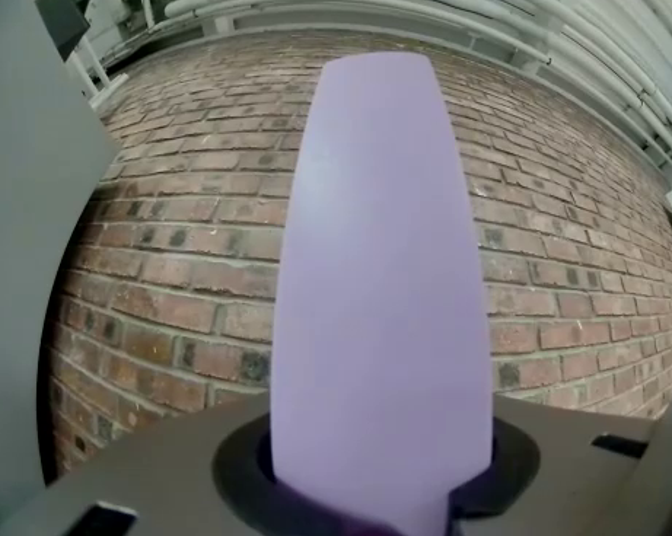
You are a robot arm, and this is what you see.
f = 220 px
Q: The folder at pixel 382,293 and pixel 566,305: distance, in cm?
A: 46.3 centimeters.
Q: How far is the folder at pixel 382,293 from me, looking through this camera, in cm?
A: 6.4 centimeters.
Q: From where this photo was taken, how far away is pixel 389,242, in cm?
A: 6.8 centimeters.
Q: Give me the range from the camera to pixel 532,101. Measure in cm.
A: 56.1 centimeters.
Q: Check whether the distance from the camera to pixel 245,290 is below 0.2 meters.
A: No.
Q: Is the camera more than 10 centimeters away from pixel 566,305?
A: Yes.
